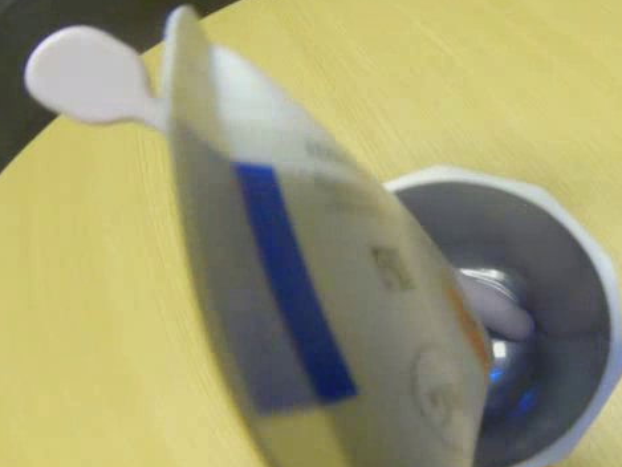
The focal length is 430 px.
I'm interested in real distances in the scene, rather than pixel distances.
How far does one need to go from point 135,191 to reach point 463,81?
1.145 ft

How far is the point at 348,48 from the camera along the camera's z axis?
413 millimetres

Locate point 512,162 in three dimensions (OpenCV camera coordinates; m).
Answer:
(0.148, -0.065, 0.288)

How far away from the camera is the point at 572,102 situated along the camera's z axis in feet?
0.958

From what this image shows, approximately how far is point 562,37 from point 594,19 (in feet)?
0.214

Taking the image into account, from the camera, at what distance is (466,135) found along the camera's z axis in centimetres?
31.3

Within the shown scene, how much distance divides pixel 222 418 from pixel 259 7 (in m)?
0.533

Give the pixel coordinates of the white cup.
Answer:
(561,254)

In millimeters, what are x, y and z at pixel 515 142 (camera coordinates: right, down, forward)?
(153, -85, 294)

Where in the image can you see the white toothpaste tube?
[303, 333]

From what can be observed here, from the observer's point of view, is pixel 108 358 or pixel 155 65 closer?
pixel 108 358

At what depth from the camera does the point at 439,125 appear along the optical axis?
1.070ft

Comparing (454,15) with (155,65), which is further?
(155,65)

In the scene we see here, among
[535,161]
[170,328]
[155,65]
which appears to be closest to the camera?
[535,161]

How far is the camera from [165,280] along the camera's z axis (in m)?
0.361

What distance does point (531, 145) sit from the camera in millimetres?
288

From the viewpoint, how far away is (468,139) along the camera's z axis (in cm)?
31.0

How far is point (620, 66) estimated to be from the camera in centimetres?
29.2

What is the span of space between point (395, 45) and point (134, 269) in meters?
0.352
